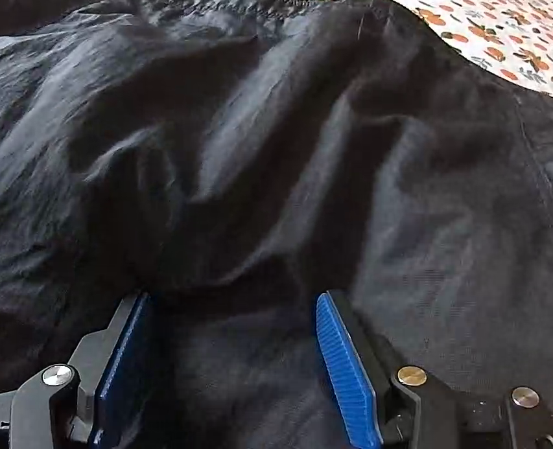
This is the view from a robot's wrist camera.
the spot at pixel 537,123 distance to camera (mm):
202
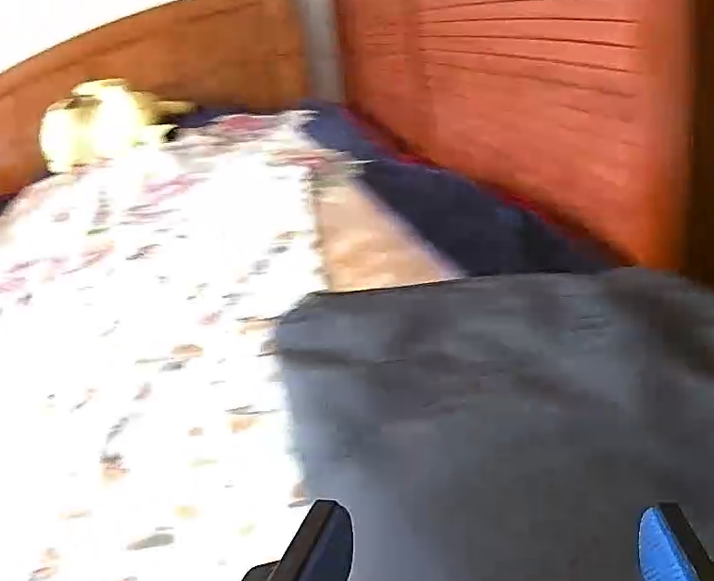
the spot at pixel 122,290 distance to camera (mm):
532
